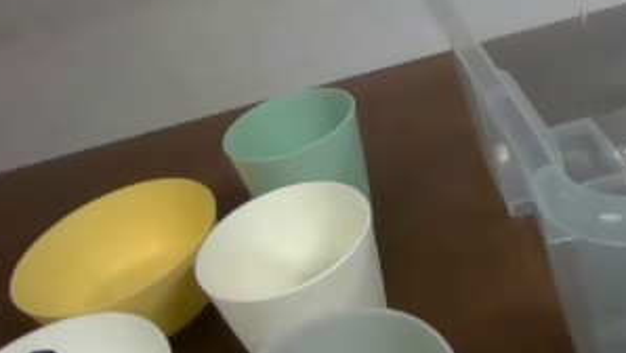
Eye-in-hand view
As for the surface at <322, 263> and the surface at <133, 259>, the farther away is the surface at <133, 259>.
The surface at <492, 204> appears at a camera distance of 15.9 inches.
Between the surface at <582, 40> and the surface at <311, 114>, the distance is 6.9 inches.
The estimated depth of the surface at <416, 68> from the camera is 23.6 inches.
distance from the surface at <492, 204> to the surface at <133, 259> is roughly 9.1 inches
